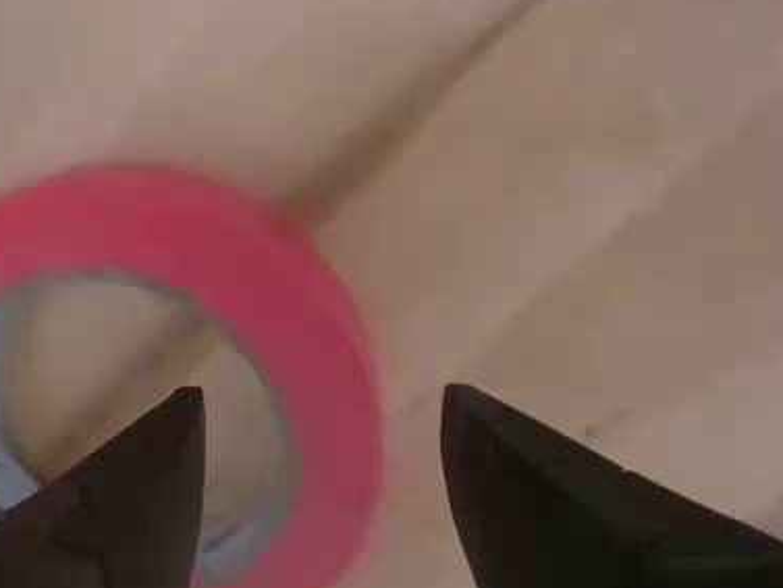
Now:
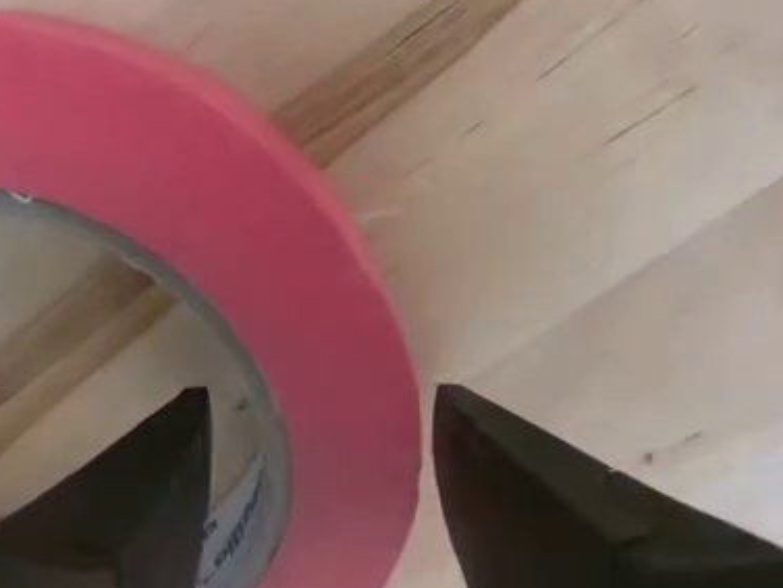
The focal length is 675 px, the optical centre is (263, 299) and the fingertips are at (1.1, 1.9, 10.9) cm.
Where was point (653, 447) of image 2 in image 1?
[590, 424]
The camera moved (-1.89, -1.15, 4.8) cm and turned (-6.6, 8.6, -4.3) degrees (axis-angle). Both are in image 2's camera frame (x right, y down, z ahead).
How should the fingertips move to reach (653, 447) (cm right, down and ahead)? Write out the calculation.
Same point in image 1: (590, 424)
Lens distortion: small
Without the rotation = (590, 424) rotated by (6.6, -8.6, 4.3) degrees = (462, 359)
Shift in x = 462 - 653 = -191 px
Pixels from centre = 462 - 263 = 199 px
Depth = (focal length × move right - pixels from centre × move ahead) / shift = (675 × (-1.89) - 199 × 4.8) / (-191) = (-1275.75 - 955.2) / (-191) = -2230.95 / (-191) = 11.7 cm
Right of the camera = (x - centre x) × depth / focal length = (653 - 263) × 11.7 / 675 = 6.8 cm
Down from the camera = (y - centre y) × depth / focal length = (447 - 299) × 11.7 / 675 = 2.6 cm
From the fingertips = (right, down, depth) - fingertips = (6.8, 2.6, 11.7) - (1.1, 1.9, 10.9) = (5.7, 0.7, 0.8) cm
Would closing now pinch that exact spot? no
